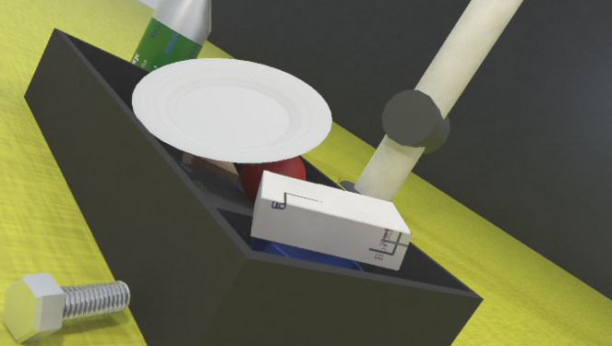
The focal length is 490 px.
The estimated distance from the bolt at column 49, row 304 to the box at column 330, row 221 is 7.5 inches.
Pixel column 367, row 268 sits 18.3 inches from the camera.
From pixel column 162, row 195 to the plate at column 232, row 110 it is 8.7 inches.
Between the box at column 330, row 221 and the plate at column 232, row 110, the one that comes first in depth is the box.
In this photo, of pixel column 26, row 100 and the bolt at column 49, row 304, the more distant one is pixel column 26, row 100.
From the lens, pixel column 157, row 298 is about 9.7 inches away.
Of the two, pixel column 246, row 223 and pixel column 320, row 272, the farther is pixel column 246, row 223.
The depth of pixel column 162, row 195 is 10.5 inches.
